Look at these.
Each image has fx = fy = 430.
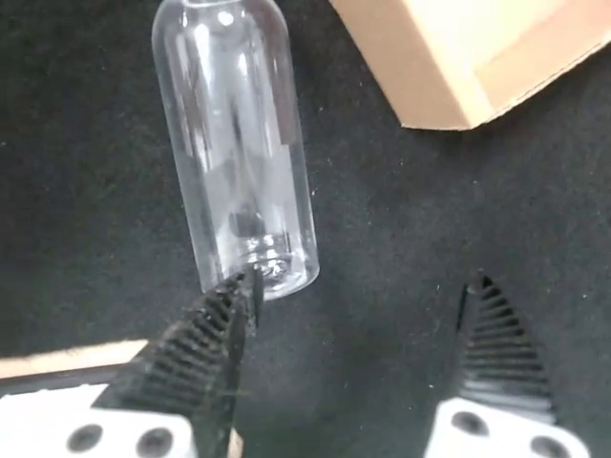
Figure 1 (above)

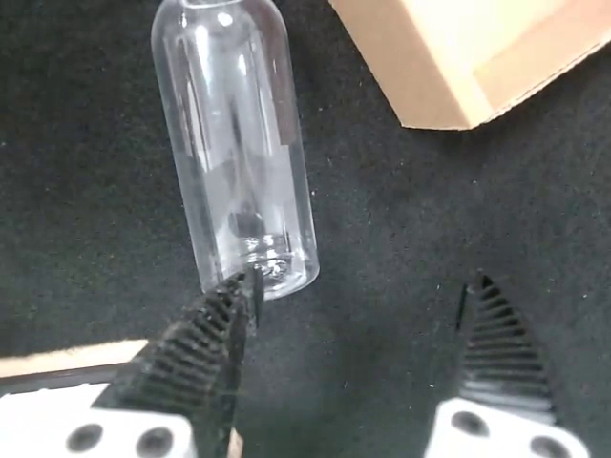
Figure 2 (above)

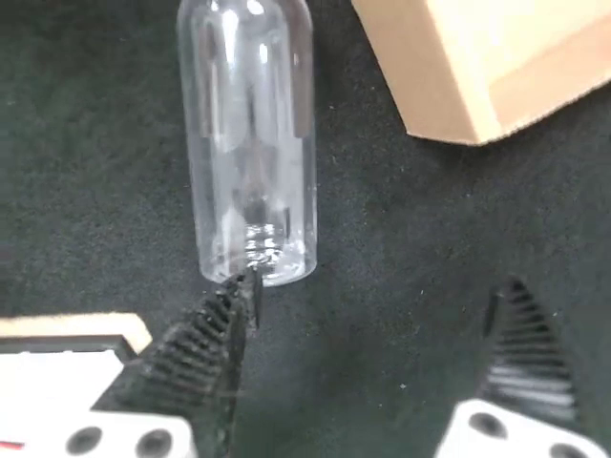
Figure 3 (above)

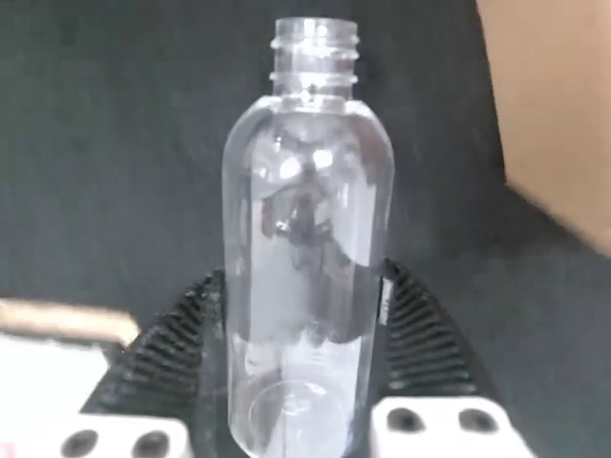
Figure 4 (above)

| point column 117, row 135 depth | 13 cm. |
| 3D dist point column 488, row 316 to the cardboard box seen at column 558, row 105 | 9 cm. |
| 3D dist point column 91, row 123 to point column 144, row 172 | 2 cm. |
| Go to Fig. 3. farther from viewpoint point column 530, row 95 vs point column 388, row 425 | Point column 388, row 425. |
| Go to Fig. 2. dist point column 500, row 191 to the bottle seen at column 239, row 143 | 12 cm. |
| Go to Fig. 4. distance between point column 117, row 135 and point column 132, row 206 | 2 cm. |
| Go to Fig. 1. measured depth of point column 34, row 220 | 16 cm. |
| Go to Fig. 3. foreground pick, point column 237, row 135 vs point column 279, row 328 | Point column 237, row 135. |
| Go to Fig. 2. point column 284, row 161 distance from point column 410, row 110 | 5 cm. |
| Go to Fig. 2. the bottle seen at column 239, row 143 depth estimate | 14 cm. |
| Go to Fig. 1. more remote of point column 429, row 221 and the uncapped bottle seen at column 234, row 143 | Point column 429, row 221. |
